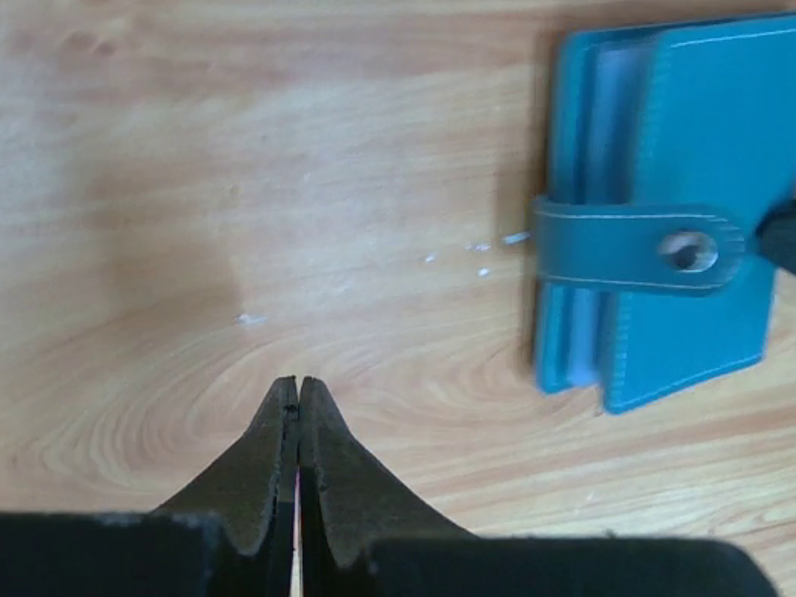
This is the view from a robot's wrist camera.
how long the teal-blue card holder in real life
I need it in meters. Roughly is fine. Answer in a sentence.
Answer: The physical length of the teal-blue card holder comes to roughly 0.10 m.
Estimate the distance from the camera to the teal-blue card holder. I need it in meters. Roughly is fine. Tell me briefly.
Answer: The teal-blue card holder sits 0.16 m from the camera.
